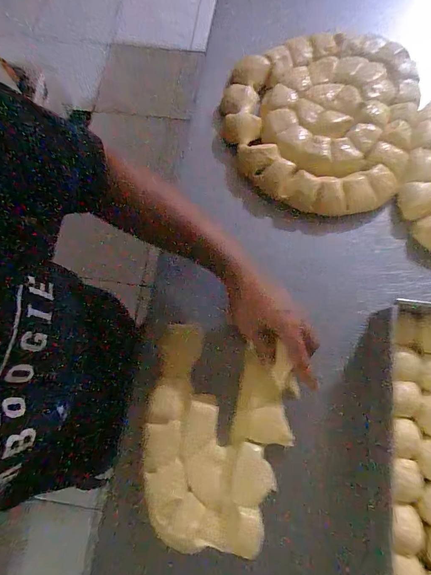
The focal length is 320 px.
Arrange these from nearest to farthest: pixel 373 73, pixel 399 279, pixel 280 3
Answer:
pixel 399 279 → pixel 373 73 → pixel 280 3

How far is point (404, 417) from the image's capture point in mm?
347

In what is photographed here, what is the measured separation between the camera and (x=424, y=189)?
0.411 metres

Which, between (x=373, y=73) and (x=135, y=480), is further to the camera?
(x=373, y=73)

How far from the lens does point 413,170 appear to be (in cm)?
41.5

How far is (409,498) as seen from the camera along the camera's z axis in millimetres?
331

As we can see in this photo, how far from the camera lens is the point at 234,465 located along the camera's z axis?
35.3cm

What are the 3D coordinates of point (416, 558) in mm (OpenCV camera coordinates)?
(200, 268, 321)

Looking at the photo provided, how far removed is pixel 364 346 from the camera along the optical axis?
14.46 inches

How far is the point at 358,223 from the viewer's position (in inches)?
16.66

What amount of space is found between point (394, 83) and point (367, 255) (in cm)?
24.9

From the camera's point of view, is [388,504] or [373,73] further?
[373,73]

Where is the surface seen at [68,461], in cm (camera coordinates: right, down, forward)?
(-15.4, 18.2, 34.5)

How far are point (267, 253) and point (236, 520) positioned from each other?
30.7 centimetres

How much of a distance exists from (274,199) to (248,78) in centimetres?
19.4

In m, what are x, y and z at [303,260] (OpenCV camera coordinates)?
(0.116, -0.036, 0.424)

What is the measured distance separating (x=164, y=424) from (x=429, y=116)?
1.700 ft

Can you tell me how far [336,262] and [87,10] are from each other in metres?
0.433

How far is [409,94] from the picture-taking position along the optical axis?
1.431ft

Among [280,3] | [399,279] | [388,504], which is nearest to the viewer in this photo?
[388,504]

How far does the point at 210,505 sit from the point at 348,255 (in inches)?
13.09

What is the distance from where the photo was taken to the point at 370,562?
1.078 ft
